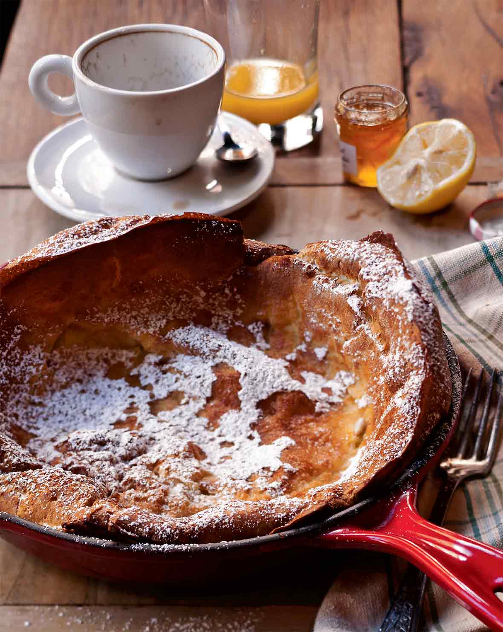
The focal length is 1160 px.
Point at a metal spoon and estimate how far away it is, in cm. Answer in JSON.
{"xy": [233, 147], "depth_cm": 69.5}
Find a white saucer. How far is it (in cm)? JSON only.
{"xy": [120, 195], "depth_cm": 66.9}
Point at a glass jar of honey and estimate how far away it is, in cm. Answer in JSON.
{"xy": [369, 129], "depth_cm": 68.2}
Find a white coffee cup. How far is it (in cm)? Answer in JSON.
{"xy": [142, 94], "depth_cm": 62.6}
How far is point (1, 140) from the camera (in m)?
0.746
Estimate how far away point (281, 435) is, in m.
0.525
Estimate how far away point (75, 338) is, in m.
0.556
